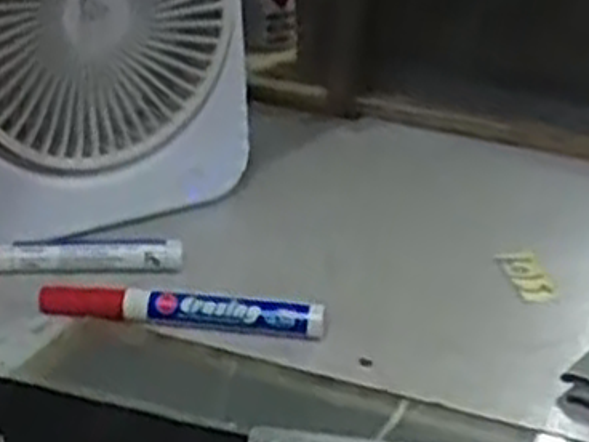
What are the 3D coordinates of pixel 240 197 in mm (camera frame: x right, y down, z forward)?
(-34, -14, 730)

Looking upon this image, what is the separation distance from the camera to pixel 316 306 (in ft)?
1.84

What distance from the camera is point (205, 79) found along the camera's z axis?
676 mm

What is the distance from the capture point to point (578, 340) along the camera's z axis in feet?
1.92

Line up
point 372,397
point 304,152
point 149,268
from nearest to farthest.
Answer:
point 372,397 → point 149,268 → point 304,152

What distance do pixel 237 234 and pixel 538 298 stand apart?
17.9 cm

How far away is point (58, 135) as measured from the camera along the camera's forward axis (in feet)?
2.16

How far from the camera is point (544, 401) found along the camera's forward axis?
52.6 cm

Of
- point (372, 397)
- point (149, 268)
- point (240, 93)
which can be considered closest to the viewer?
point (372, 397)

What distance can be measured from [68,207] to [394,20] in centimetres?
33.9

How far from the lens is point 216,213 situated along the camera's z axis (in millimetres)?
702

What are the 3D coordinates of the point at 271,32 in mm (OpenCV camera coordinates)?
(-20, -163, 1016)

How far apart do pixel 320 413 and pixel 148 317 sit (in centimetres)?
11.4

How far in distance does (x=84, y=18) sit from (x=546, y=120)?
0.41 m

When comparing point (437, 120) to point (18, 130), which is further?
point (437, 120)

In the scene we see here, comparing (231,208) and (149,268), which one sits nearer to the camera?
(149,268)

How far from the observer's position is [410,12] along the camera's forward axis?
2.874 ft

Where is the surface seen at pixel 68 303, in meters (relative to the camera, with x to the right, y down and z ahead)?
(-0.113, 0.041, 0.581)

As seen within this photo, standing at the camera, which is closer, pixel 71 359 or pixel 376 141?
pixel 71 359

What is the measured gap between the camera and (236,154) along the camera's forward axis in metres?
0.72

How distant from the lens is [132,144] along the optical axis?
2.177 ft

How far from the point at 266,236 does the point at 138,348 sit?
0.15 m

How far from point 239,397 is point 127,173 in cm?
20.3
